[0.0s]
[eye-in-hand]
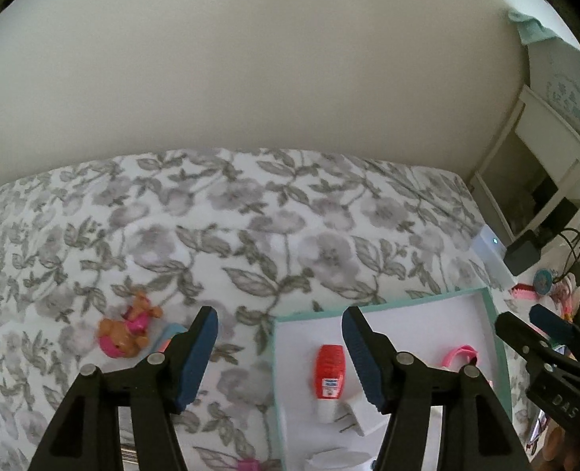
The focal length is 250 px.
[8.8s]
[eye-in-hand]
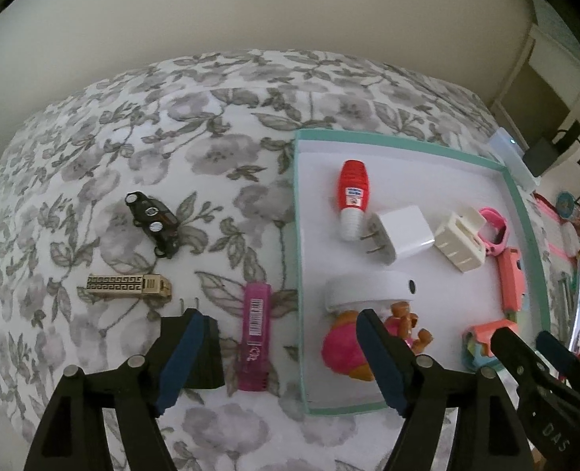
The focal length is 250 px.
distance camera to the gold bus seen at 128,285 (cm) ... 16.0
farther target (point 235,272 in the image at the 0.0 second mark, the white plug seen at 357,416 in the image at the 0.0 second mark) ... point 235,272 in the image at the 0.0 second mark
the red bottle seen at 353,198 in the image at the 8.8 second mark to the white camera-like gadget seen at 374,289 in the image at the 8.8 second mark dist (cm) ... 8.3
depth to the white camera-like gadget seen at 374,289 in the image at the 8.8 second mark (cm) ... 13.8
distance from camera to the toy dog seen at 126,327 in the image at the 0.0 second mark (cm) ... 18.0
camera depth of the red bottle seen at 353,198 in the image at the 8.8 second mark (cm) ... 19.2
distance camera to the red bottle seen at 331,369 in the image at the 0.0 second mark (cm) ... 19.0
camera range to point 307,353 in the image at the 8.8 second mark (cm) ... 16.2
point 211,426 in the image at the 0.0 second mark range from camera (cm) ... 16.5
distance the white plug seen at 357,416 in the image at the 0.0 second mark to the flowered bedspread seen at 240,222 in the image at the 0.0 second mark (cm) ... 24.8
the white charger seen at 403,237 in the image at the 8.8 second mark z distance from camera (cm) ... 17.1
